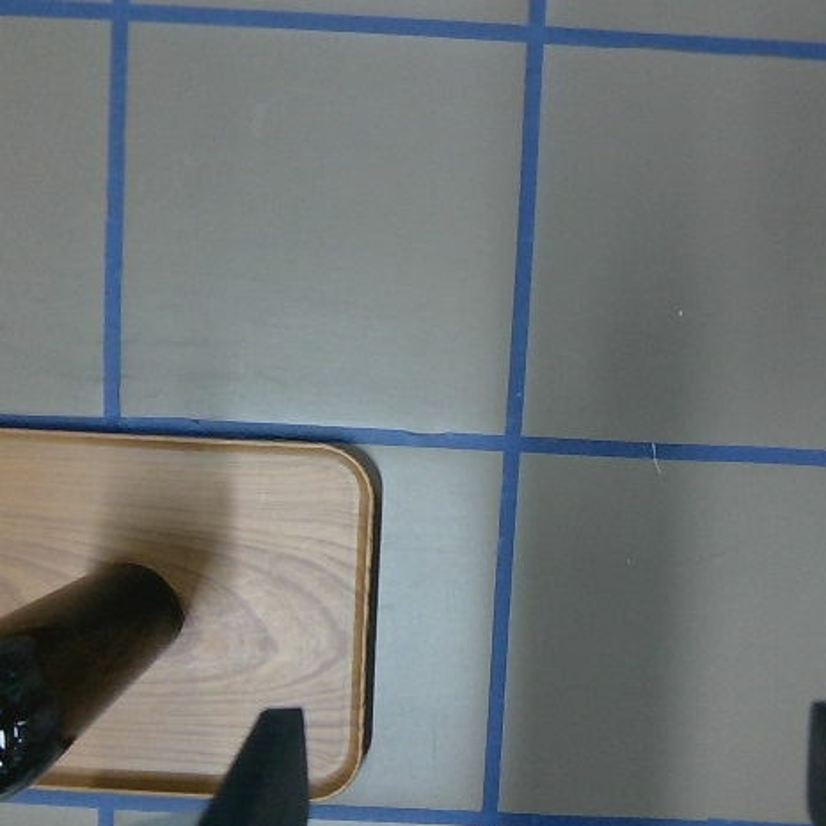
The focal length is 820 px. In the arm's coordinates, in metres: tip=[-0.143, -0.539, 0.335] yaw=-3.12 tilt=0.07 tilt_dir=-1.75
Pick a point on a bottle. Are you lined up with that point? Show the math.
Bottle: at (7, 693)
Going straight down, the gripper lands at: (505, 498)
Offset right in the picture ~ -0.199 m
Offset up in the picture ~ -0.048 m
Picture right, in the arm's axes = (cos(yaw), sin(yaw)) = (cos(-3.12), sin(-3.12)) = (-1.000, -0.022)
Picture up, in the arm's axes = (-sin(yaw), cos(yaw)) = (0.022, -1.000)
Move = offset right * picture right + offset up * picture up = -0.199 * (-1.000, -0.022) + (-0.048) * (0.022, -1.000) = (0.198, 0.052) m
New position = tip + move = (-0.143, -0.539) + (0.198, 0.052) = (0.055, -0.487) m
Distance to move = sqrt(0.198**2 + 0.052**2) = 0.205 m
Lined up (within 0.02 m)? 0.205 >= 0.02, so no
